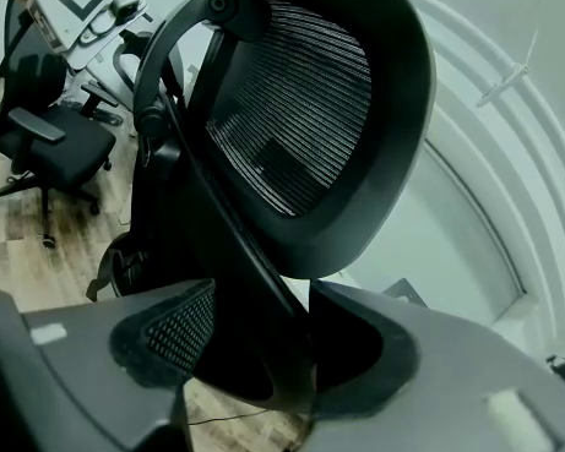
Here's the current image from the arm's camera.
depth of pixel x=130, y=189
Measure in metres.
1.11 metres
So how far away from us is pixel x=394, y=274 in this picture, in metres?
1.24 metres
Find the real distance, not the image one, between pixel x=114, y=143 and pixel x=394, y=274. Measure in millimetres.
1954 millimetres
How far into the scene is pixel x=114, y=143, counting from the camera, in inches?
28 inches
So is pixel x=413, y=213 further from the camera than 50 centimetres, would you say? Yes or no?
yes
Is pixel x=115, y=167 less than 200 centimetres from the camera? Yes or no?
yes
